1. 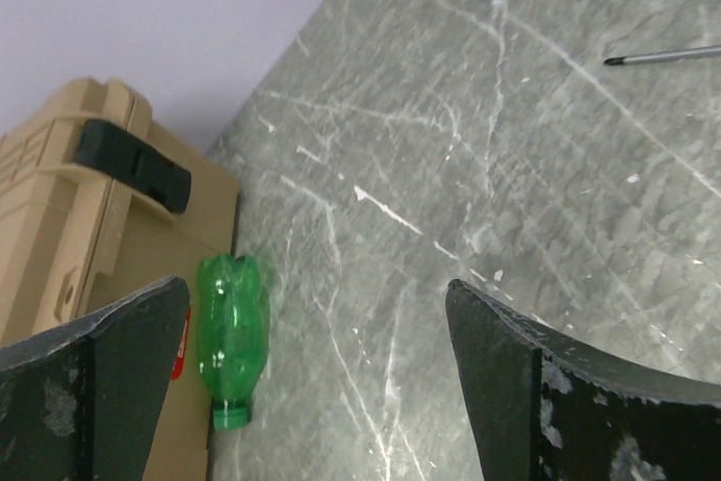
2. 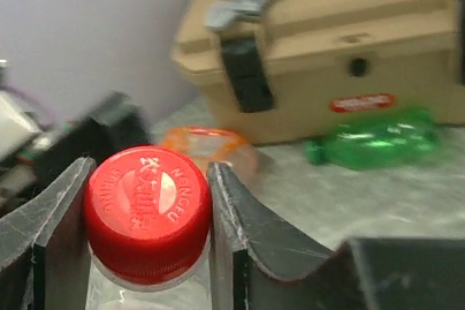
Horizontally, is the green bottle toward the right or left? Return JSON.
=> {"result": "right"}
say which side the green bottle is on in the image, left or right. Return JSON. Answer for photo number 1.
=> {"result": "left"}
